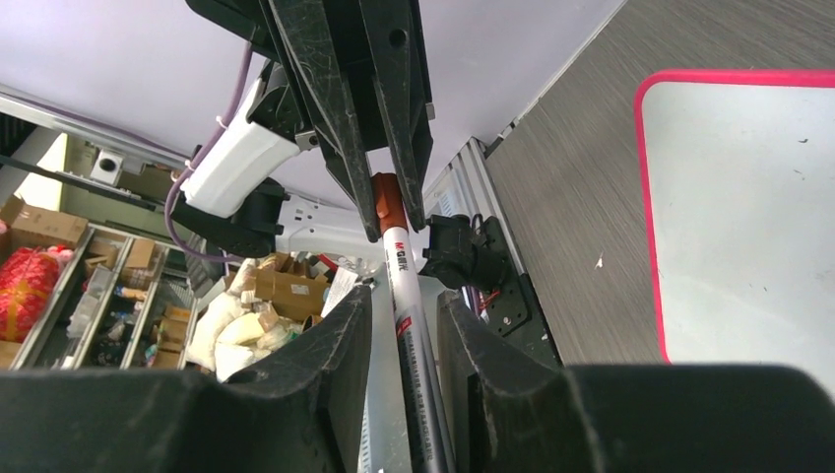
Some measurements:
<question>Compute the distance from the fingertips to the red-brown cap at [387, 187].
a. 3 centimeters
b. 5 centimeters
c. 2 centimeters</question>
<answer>b. 5 centimeters</answer>
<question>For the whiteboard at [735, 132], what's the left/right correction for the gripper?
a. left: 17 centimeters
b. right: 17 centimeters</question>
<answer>b. right: 17 centimeters</answer>
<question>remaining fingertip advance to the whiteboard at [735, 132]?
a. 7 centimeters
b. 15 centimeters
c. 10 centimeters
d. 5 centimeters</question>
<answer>c. 10 centimeters</answer>
